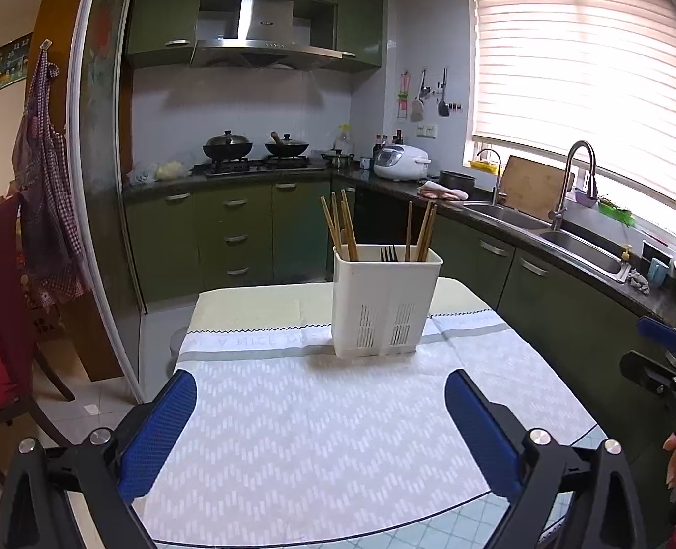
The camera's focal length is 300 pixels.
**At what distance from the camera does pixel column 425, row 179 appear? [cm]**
about 166.6 centimeters

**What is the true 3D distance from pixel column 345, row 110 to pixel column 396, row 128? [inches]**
about 21.4 inches

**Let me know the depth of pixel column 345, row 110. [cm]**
about 228.8 centimeters

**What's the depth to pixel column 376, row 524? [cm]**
about 21.3 centimeters

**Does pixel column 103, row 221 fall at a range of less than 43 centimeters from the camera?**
no

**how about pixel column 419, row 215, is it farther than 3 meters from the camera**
no

